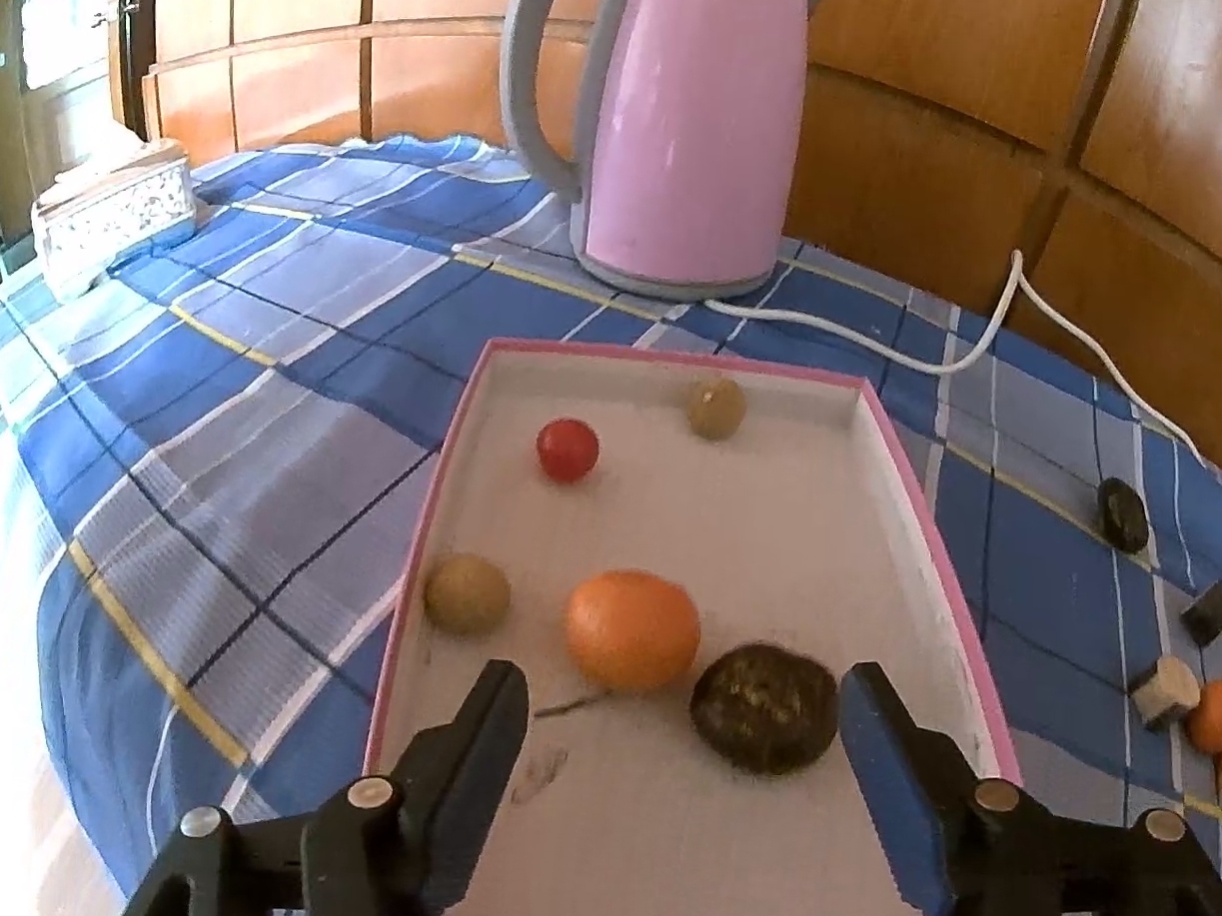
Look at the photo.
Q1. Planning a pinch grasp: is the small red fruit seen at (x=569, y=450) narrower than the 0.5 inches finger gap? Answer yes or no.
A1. No.

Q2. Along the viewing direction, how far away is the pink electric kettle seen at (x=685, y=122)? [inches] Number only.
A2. 11.9

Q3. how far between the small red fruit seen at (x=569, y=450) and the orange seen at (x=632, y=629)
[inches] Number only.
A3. 3.8

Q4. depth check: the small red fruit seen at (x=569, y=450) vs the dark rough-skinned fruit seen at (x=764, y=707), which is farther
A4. small red fruit

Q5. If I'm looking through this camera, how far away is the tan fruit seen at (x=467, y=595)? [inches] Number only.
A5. 7.4

